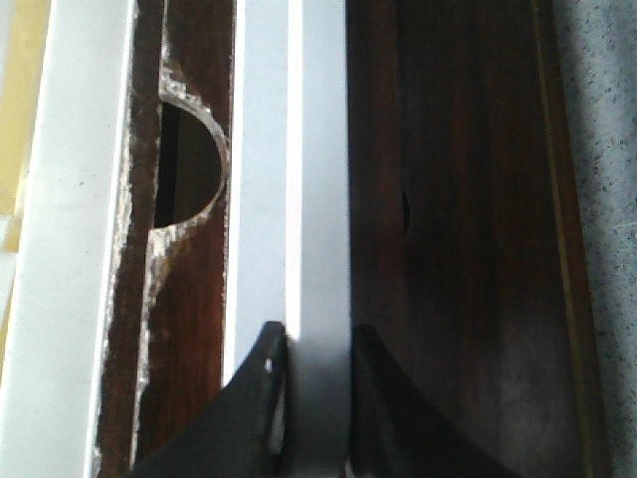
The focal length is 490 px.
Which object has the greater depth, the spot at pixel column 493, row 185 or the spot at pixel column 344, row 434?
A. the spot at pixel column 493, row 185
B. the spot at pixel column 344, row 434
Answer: A
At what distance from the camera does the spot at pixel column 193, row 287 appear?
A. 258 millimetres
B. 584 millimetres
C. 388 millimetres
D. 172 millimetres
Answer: D
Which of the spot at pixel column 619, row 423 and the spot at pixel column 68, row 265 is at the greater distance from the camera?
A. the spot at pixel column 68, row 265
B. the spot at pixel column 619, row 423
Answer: B
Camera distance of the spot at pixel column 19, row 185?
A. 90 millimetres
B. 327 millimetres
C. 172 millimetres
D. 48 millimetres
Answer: C
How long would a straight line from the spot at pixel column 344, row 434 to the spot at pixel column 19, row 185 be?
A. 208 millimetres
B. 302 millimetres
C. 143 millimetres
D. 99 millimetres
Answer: C
